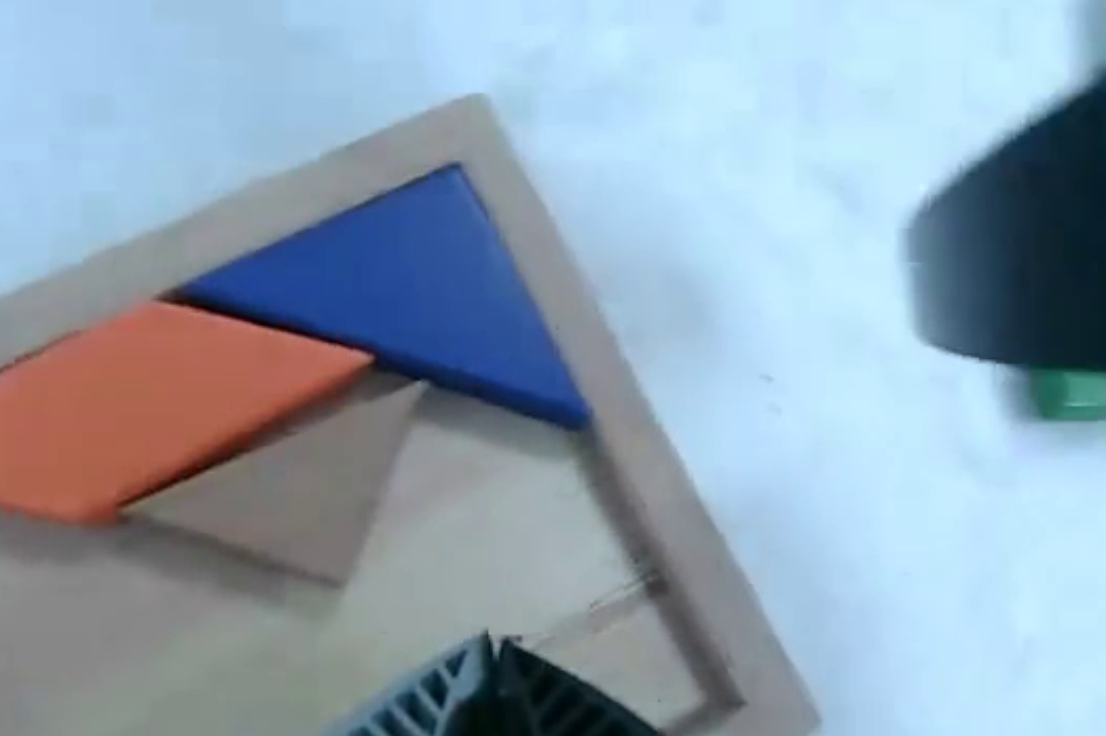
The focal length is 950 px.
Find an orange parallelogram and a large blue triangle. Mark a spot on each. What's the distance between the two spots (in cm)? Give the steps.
Orange parallelogram: at (113, 405), depth: about 14.0 cm
Large blue triangle: at (407, 286), depth: about 15.1 cm
Difference in the image plane: about 4.6 cm
Depth difference = 15.1 - 14.0 = 1.1 cm
Distance = sqrt(difference in the image plane^2 + depth difference^2) = sqrt(4.6^2 + 1.1^2) = 4.7 cm
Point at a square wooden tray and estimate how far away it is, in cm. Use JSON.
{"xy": [652, 483], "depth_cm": 15.6}
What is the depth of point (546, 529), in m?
0.157
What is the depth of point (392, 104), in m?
0.165
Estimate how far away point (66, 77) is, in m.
0.155
